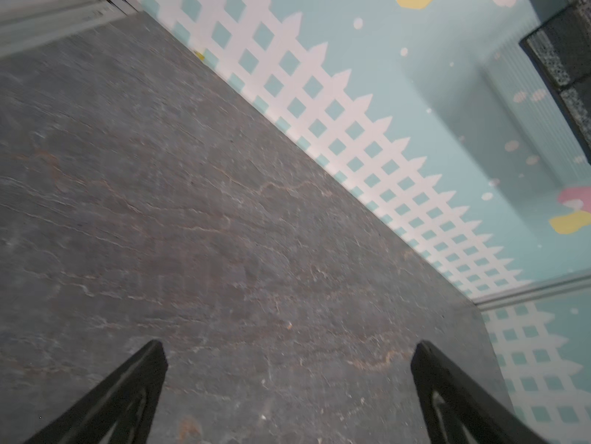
### I want to know how far point column 157, row 393 is from the camera. [mm]
89 mm

### What depth does the camera see point column 543, row 125 at? [mm]
469 mm

### Say whether point column 491, row 236 sits closer to the lens than point column 25, row 117 does.
No

